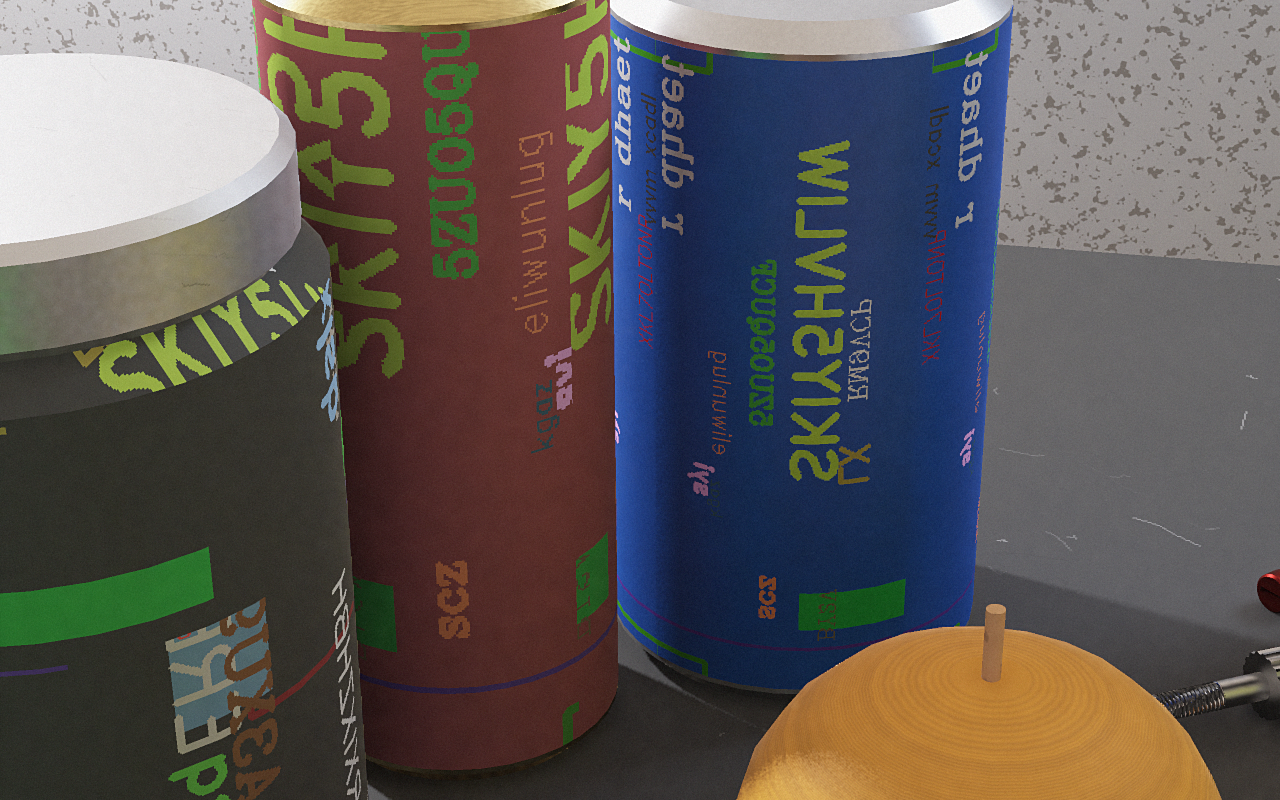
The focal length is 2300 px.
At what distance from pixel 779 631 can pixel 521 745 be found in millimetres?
48

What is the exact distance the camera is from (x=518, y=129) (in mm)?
329

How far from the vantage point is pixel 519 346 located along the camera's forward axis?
0.34m

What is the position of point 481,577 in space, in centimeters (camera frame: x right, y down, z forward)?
(-2.5, 2.8, 35.8)

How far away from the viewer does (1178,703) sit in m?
0.39

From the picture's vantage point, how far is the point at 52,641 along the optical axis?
285 millimetres

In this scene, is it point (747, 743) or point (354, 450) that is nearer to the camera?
point (354, 450)

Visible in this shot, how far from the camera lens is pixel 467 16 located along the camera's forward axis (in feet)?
1.05

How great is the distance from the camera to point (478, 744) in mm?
372

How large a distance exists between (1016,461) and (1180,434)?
0.126 feet

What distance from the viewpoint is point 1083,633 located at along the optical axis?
41.9 centimetres

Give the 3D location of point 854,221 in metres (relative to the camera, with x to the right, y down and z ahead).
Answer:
(0.033, -0.028, 0.356)

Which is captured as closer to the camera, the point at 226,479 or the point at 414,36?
the point at 226,479

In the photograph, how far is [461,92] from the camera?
323 millimetres

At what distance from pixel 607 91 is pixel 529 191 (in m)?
0.02

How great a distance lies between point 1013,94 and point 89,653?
1.698 feet

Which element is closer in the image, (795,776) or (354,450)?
(795,776)
